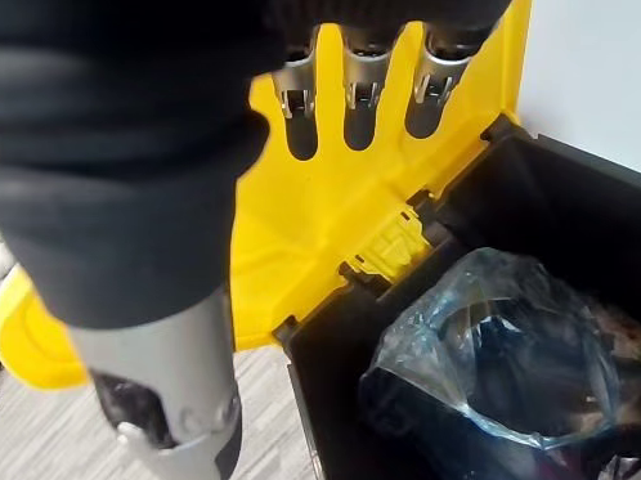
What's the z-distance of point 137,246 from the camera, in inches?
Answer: Close to 2.0 inches.
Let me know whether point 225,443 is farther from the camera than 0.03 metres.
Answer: Yes.
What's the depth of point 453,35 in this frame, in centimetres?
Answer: Looks like 10.8 centimetres.
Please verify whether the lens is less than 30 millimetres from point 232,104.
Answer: No.
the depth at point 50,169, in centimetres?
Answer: 4.5 centimetres or so.
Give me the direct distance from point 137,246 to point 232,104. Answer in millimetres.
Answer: Roughly 23 millimetres in a straight line.
